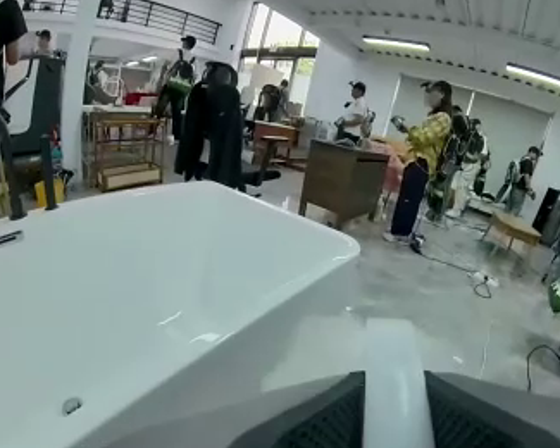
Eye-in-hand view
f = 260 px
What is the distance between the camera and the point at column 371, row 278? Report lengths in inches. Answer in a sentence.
The depth of the point at column 371, row 278 is 61.2 inches.
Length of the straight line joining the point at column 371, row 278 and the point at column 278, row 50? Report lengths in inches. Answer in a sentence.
The distance of the point at column 371, row 278 from the point at column 278, row 50 is about 236.9 inches.
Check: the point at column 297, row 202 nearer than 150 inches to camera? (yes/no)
yes
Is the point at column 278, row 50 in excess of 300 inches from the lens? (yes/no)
no
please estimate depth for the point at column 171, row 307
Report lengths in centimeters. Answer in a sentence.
The distance from the camera to the point at column 171, row 307 is 94.5 centimeters.
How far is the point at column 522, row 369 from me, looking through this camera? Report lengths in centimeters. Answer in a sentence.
From the viewpoint of this photo, the point at column 522, row 369 is 75.1 centimeters away.
